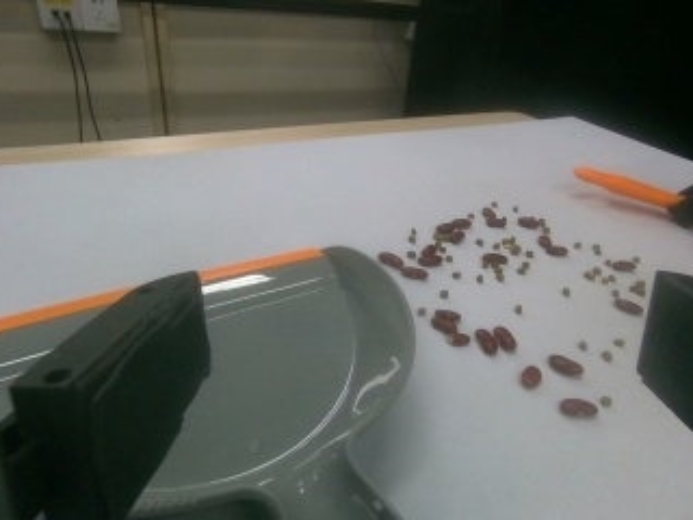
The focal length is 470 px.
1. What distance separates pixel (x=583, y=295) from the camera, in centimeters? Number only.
28
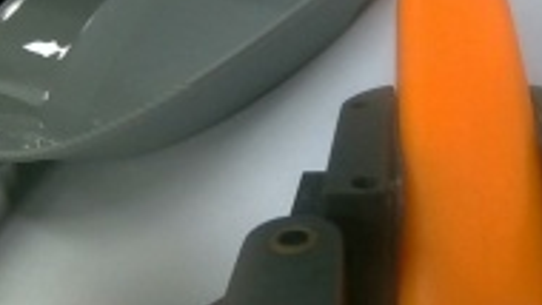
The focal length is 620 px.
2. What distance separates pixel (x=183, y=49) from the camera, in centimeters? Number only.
27
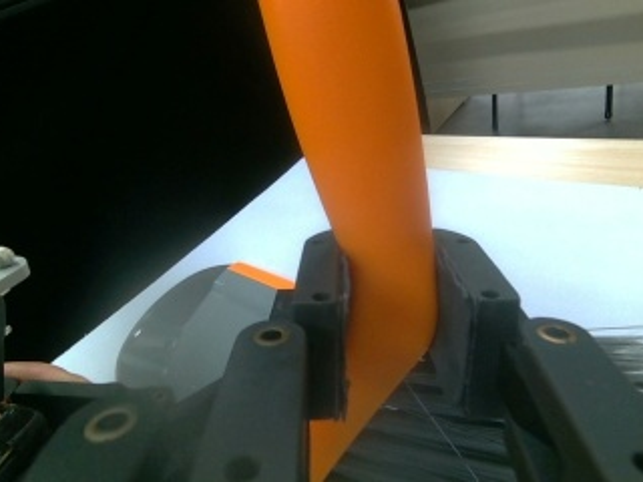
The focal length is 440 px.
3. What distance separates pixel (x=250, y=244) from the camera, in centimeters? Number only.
47
